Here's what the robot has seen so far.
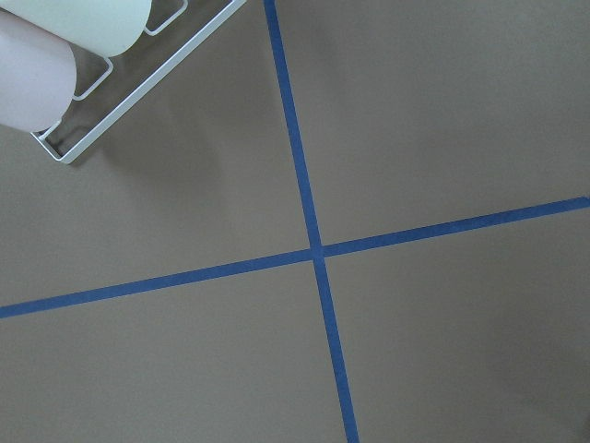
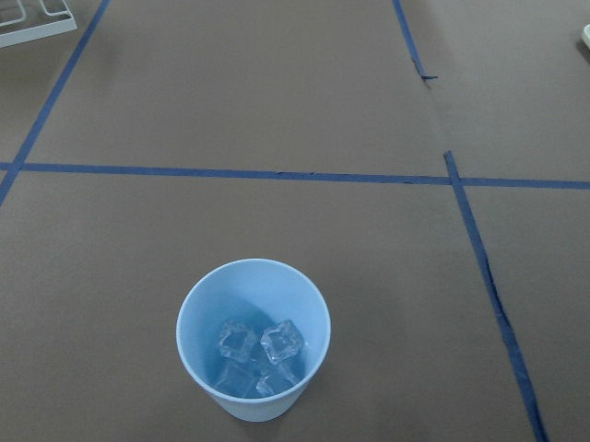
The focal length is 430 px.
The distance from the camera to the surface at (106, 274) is 32.3 centimeters.
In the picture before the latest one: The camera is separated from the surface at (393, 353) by 36.4 centimeters.
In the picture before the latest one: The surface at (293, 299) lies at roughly 37.0 centimeters from the camera.
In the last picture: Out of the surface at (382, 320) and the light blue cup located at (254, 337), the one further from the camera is the surface at (382, 320).
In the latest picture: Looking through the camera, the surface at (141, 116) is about 43.5 centimeters away.
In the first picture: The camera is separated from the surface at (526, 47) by 37.3 centimeters.
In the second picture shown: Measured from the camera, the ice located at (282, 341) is 26.1 centimeters away.
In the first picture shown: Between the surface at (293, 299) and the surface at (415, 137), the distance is 17.5 centimeters.
